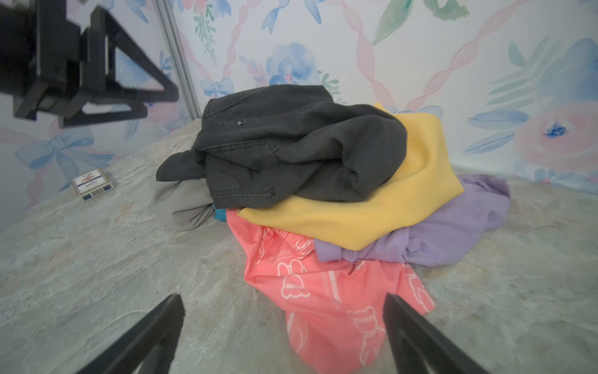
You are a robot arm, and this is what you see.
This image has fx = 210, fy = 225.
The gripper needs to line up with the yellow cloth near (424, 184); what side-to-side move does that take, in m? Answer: Just about 0.172 m to the right.
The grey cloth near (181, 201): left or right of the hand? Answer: It's left for the grey cloth near (181, 201).
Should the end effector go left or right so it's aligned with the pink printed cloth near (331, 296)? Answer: My answer: right.
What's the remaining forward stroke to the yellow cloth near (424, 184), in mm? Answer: Looks like 161 mm.
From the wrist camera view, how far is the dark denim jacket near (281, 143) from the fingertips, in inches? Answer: I'd put it at 9.2 in.
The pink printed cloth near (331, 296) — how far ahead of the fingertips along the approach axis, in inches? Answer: 4.0 in.
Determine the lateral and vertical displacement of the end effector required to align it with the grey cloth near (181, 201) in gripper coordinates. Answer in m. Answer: It's 0.167 m to the left and 0.092 m down.
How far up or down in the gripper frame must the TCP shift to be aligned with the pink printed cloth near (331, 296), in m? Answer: It's 0.131 m down in the gripper's frame.
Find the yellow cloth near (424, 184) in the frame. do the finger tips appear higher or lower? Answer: The finger tips are lower in the frame.
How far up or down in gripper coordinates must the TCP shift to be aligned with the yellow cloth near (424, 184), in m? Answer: Move the gripper 0.023 m down.
